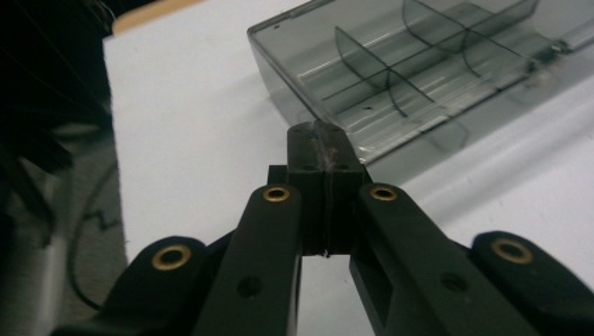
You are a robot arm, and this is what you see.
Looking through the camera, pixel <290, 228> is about 7 cm away.
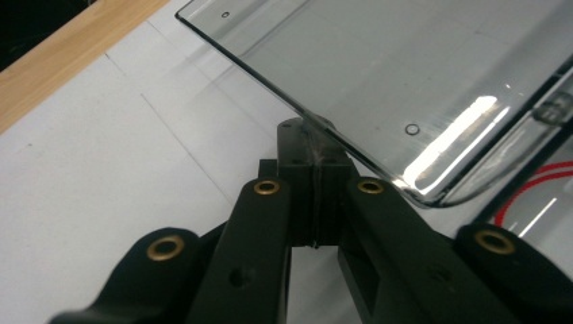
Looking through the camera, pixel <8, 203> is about 14 cm away.
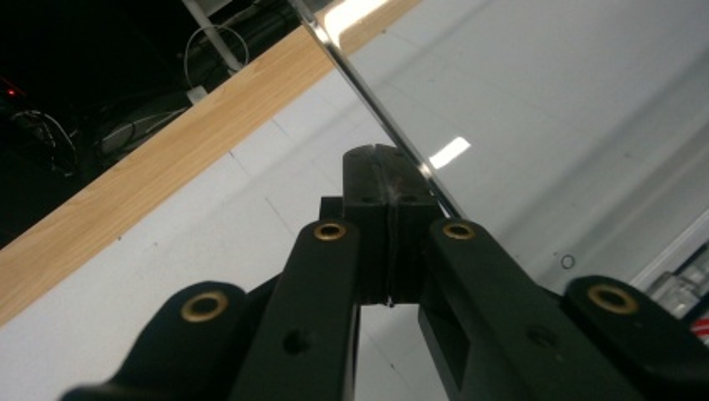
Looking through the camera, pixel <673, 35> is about 16 cm away.
